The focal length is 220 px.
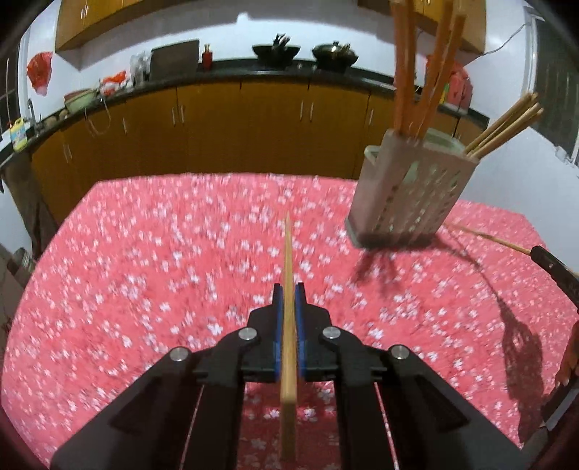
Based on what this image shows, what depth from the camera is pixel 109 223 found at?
251 millimetres

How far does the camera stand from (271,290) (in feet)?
0.684

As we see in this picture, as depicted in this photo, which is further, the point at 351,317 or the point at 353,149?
the point at 353,149

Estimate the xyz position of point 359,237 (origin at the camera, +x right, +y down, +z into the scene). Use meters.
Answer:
(0.083, 0.002, 0.252)

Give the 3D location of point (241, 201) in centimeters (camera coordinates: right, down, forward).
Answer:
(-6.5, -4.7, 30.3)

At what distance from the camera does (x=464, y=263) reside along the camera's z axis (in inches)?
9.87

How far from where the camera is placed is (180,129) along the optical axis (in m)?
1.113

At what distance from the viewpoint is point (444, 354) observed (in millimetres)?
158

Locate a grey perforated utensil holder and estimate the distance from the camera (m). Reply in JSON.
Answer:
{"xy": [405, 195], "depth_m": 0.206}

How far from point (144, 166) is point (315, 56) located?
1367 millimetres

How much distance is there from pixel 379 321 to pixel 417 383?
149 mm

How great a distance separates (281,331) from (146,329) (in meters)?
0.157

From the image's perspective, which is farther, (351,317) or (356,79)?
(356,79)

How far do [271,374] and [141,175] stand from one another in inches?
65.33

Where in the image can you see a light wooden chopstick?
[288,260]

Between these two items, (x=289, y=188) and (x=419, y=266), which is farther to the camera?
(x=289, y=188)

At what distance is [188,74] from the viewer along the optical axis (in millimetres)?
1088

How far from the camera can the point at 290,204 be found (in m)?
0.307

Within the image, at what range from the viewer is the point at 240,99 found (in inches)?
41.36
